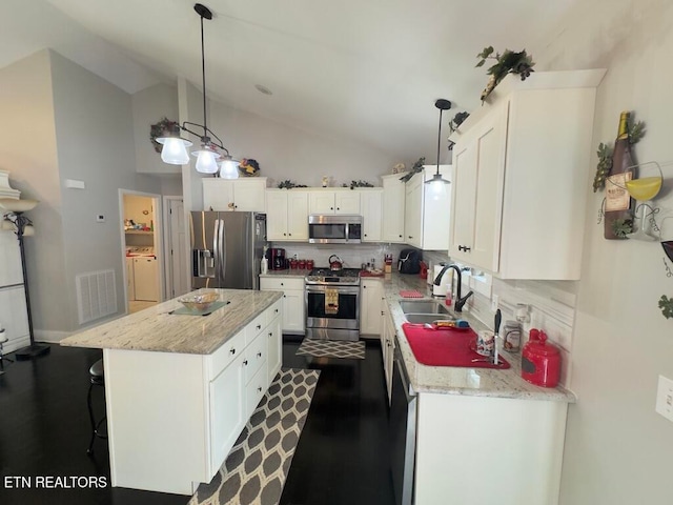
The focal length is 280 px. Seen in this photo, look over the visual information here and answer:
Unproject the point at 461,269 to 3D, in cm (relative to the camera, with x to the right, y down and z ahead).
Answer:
(113, 16, 250)

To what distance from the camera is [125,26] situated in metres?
2.85

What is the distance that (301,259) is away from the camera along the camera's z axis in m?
4.52

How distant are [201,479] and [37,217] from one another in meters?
4.15

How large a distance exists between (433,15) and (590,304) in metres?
1.51

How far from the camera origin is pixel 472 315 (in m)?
2.19

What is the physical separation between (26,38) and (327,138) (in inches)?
148

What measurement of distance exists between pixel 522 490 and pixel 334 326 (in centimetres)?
270

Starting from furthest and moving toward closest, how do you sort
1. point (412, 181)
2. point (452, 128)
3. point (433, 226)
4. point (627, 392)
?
1. point (412, 181)
2. point (433, 226)
3. point (452, 128)
4. point (627, 392)

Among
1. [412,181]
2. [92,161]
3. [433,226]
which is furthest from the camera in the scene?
[92,161]

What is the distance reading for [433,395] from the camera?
1241mm

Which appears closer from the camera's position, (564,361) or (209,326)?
(564,361)

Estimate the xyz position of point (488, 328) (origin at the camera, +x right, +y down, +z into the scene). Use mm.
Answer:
(1072, 538, 1941)

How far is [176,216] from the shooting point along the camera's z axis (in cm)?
539

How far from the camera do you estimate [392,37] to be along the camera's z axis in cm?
162

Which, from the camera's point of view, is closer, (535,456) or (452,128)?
(535,456)

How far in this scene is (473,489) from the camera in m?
1.26

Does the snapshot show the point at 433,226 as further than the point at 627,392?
Yes

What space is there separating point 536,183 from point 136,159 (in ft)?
18.9

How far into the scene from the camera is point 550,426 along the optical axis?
122cm

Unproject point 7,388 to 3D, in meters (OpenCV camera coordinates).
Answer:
(-3.19, 1.32, 2.67)

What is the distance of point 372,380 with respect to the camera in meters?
2.87

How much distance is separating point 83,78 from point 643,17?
5.69m
